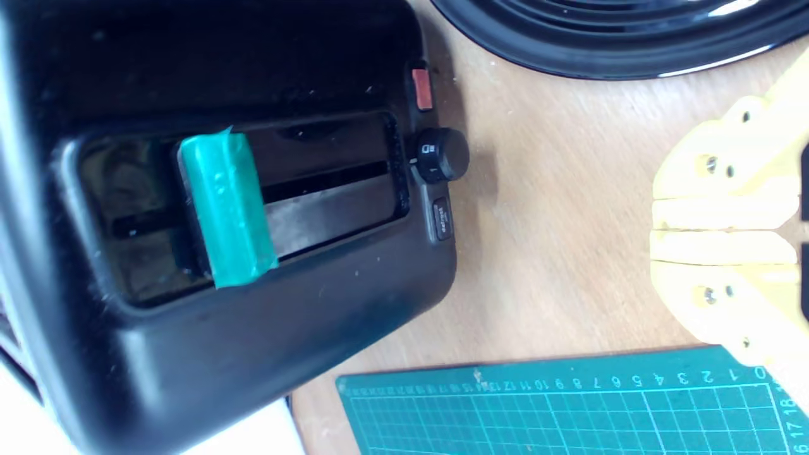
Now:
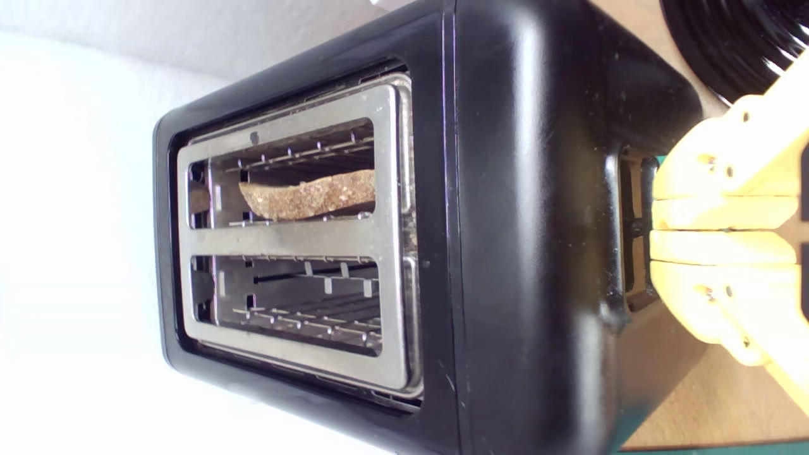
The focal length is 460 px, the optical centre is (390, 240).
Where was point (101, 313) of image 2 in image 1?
out of view
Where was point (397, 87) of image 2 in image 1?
out of view
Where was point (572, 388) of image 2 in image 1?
[115, 402]
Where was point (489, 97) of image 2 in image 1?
out of view
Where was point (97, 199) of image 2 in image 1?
out of view
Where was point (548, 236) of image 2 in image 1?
[30, 262]
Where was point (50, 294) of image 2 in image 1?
out of view
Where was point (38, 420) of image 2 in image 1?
out of view
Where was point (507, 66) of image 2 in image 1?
out of view
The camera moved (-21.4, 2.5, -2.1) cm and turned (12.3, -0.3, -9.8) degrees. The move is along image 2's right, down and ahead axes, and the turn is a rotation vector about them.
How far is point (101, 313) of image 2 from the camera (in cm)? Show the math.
Same point in image 1: out of view, so can't triangulate
Depth by eye ≈ 50.1 cm
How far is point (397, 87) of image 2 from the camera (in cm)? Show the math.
Same point in image 1: out of view, so can't triangulate
Depth by eye ≈ 25.5 cm
